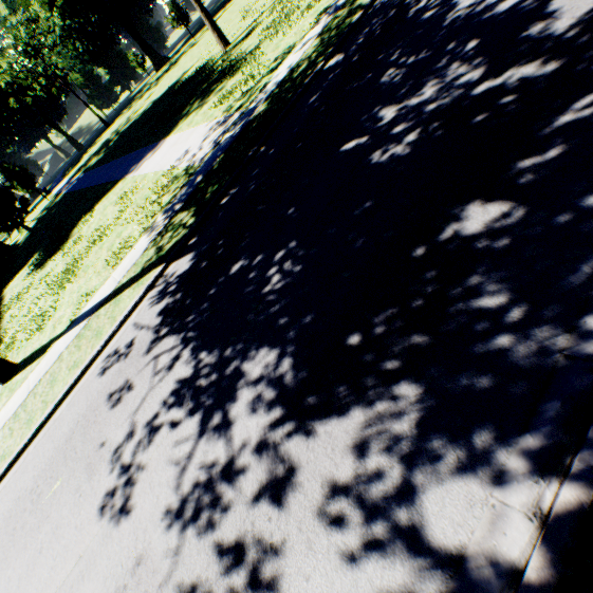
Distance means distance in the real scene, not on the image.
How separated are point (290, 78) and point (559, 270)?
37.6ft

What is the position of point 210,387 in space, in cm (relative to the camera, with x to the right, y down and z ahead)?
(-138, 145, 530)

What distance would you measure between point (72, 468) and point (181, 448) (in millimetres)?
3074

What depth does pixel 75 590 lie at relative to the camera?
4.48 metres

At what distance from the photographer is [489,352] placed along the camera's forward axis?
3355 mm

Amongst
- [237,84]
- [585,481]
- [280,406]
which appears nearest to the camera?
[585,481]

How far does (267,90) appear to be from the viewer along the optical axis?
41.6ft

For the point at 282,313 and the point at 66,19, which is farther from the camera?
the point at 66,19

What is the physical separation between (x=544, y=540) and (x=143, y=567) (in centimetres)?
439

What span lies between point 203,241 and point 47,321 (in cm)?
892

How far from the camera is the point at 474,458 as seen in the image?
2.94 meters

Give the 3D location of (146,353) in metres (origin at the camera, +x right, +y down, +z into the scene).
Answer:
(-3.23, 1.23, 7.08)

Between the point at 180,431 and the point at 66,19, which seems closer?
the point at 180,431

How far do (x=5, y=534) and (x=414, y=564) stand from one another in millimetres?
7885

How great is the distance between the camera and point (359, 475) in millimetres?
3352

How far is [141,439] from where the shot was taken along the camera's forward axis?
5.54 m

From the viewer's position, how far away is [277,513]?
3578 millimetres

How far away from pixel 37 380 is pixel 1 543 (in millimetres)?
4646

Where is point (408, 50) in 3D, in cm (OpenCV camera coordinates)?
(256, -567, 805)

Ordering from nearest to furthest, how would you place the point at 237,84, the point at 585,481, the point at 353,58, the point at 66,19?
1. the point at 585,481
2. the point at 353,58
3. the point at 237,84
4. the point at 66,19

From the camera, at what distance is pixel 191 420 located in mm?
5119

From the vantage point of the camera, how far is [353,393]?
12.8 ft

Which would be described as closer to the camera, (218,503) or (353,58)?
(218,503)
